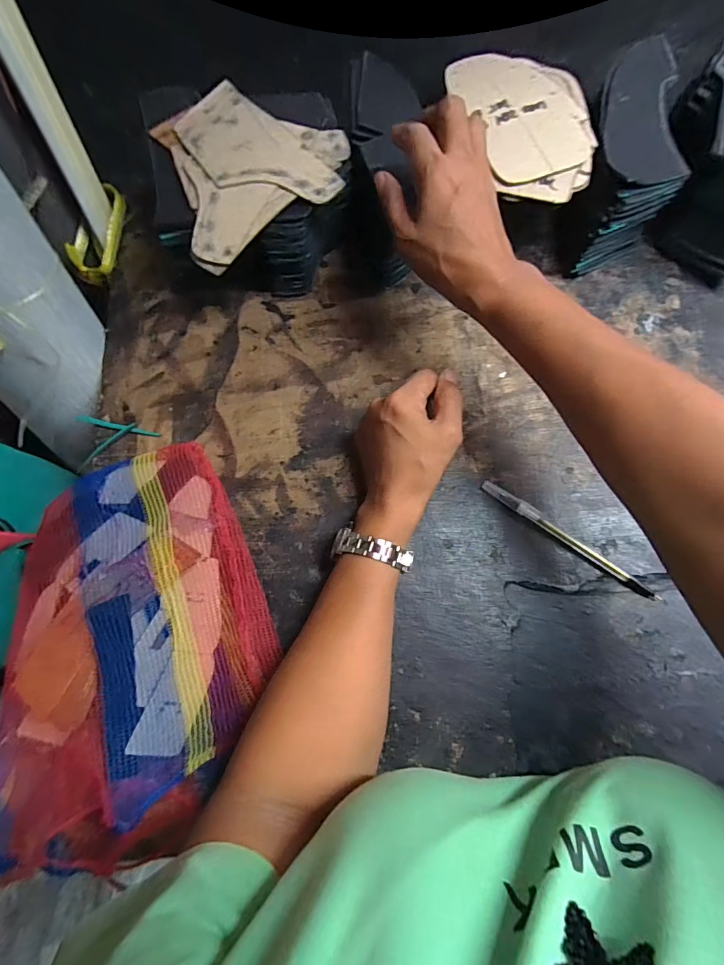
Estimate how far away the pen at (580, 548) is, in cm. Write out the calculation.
Edges: (483, 481), (652, 600)
True size parallel to the image plane ~ 16.9 cm
Size in the image = sqrt((652 - 483)**2 + (600 - 481)**2) = 207 px
Focal length ~ 420 px
Distance = focal length * true size / size in the image = 420 * 16.9 / 207 = 34.3 cm
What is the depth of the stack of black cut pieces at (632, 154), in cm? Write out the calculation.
Edges: (660, 34), (581, 275)
True size parallel to the image plane ~ 23.3 cm
Size in the image = sqrt((660 - 581)**2 + (275 - 34)**2) = 254 px
Distance = focal length * true size / size in the image = 420 * 23.3 / 254 = 38.5 cm
